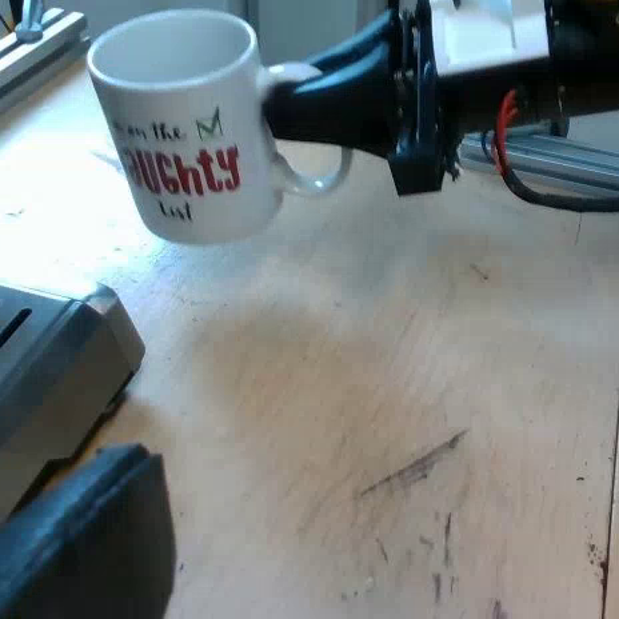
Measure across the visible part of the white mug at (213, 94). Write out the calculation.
Real size ≈ 11.4 cm
Opposite edges: (184, 11), (261, 228)
Size in pixels = √((261 − 184)² + (228 − 11)²) = 230 px
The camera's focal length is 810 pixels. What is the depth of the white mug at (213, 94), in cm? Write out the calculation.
Depth = focal length × real size / size in pixels = 810 × 11.4 / 230 = 40.1 cm
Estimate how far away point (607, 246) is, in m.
0.546
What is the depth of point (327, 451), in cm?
39.4
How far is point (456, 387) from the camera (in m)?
0.435
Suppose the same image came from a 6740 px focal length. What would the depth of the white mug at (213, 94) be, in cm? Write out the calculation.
Depth = focal length × real size / size in pixels = 6740 × 11.4 / 230 = 334.1 cm
